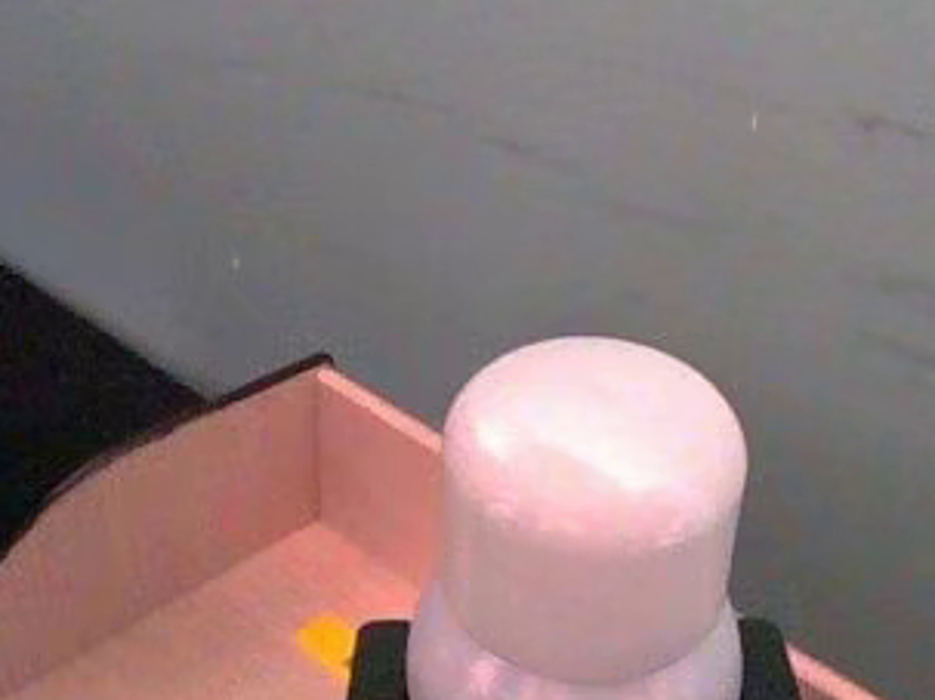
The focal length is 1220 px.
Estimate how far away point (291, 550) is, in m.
0.358
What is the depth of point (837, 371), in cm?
34.1
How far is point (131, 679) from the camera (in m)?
0.311
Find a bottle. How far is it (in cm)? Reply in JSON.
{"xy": [575, 630], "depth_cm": 12.9}
